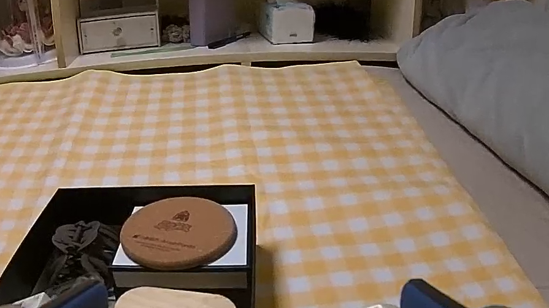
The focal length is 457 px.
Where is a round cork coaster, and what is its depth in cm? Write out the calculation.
Pixel: (178, 232)
Edge pixels: (120, 241), (236, 226)
Span in pixels = sqrt((236 - 120)^2 + (241 - 226)^2) = 117 px
Physical span: about 9.7 cm
Depth = focal length * physical span / span in pixels = 457 * 9.7 / 117 = 37.9 cm
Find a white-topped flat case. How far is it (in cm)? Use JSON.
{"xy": [239, 229], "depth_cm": 38.3}
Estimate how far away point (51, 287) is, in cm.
35.4
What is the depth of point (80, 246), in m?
0.369
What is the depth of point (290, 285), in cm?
39.0
